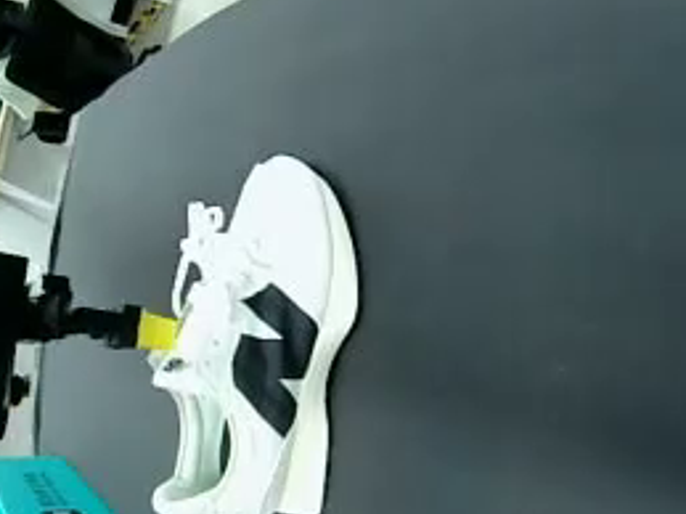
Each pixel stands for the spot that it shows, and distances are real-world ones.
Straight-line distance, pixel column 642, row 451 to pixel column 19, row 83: 2433 millimetres.
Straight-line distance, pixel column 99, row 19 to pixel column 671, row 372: 3800 millimetres.
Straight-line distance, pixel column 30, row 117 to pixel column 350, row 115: 2212 millimetres.
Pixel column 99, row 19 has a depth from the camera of 3213 millimetres.
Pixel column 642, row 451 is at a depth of 249 millimetres.
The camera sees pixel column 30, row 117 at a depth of 2139 millimetres.
